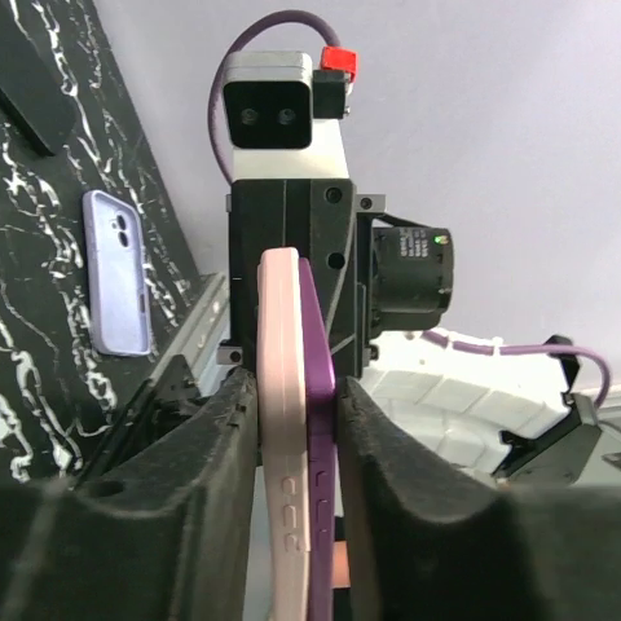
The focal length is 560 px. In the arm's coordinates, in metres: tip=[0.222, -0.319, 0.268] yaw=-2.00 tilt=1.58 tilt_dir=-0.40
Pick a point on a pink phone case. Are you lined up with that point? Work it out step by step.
Pink phone case: pixel (281, 388)
Spot straight below the gripper: left of the picture
Gap right in the picture ~ -0.013 m (measured in the arm's xy plane; from this camera angle, the point appears right of the landing spot)
Gap up in the picture ~ -0.012 m
Picture right, in the arm's axes = (cos(yaw), sin(yaw)) = (cos(-2.00), sin(-2.00)) = (-0.416, -0.909)
Picture up, in the arm's axes = (-sin(yaw), cos(yaw)) = (0.909, -0.416)
Move = gap right * picture right + gap up * picture up = -0.013 * (-0.416, -0.909) + (-0.012) * (0.909, -0.416) = (-0.006, 0.017) m
Target = tip + move = (0.222, -0.319) + (-0.006, 0.017) = (0.216, -0.302) m
Distance to move = sqrt((-0.006)**2 + 0.017**2) = 0.018 m
Lined up (within 0.02 m)? 0.018 < 0.02, so yes
